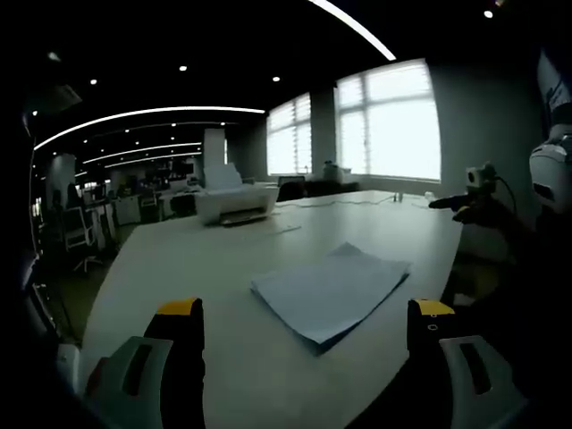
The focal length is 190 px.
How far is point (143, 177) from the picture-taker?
422.6 centimetres

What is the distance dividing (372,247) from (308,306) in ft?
1.042

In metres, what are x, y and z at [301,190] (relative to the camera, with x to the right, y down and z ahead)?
(-0.002, -0.374, 2.881)

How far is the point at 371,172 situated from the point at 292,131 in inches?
84.04

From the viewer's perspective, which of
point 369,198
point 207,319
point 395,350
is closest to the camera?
point 395,350

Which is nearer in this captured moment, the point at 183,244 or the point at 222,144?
the point at 183,244

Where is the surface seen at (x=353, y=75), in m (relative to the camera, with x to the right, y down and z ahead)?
(0.884, -2.390, 2.486)

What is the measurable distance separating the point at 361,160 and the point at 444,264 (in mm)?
2619

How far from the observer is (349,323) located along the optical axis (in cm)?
24.8

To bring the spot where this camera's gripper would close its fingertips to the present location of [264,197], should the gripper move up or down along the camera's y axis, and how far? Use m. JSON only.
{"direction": "up", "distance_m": 0.140}

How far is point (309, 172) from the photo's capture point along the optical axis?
361.5cm

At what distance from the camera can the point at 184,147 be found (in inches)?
203.26

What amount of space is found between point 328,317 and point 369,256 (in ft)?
0.831

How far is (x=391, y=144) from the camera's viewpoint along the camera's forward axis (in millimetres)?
2299

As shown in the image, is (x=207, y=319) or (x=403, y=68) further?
(x=403, y=68)

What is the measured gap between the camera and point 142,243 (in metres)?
0.547

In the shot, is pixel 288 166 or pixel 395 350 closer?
pixel 395 350

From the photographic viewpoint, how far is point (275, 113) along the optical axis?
429.0 cm

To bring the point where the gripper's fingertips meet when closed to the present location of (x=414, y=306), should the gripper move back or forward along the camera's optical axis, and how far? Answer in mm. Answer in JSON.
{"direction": "back", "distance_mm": 36}

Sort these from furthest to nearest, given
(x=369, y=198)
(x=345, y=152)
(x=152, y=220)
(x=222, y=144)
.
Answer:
(x=222, y=144)
(x=152, y=220)
(x=345, y=152)
(x=369, y=198)

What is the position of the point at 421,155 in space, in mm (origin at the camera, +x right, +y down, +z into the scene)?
(1549, -779, 1997)

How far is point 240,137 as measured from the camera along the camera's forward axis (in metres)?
5.936

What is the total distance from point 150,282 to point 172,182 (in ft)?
12.421

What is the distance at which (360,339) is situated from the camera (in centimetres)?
21.6

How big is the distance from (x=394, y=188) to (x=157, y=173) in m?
6.314

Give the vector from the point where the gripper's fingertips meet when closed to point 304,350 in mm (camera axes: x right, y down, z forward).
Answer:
(6, 130, 80)

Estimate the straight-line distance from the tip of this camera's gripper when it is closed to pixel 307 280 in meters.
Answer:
0.273
